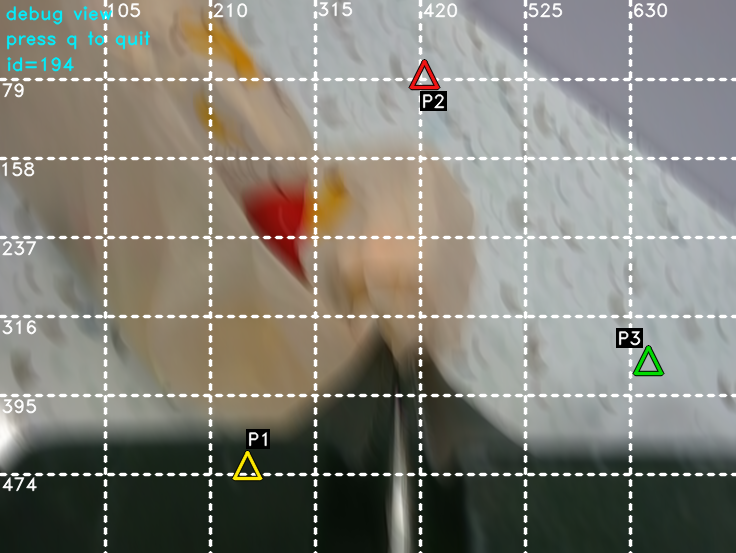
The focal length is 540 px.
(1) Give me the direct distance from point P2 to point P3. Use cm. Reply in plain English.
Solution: 39.7 cm
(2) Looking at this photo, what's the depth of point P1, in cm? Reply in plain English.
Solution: Maybe 3.3 cm.
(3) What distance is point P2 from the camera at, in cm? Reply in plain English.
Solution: Roughly 62.4 cm from the viewpoint.
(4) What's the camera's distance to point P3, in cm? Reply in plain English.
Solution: I'd say 51.1 cm.
